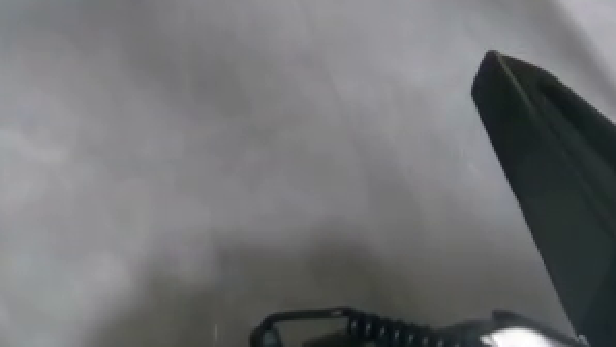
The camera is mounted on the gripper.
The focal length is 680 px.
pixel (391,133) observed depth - 794 millimetres
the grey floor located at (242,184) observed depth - 752 millimetres
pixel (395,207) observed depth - 785 millimetres
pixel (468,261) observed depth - 795 millimetres
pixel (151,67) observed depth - 754 millimetres
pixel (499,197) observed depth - 807 millimetres
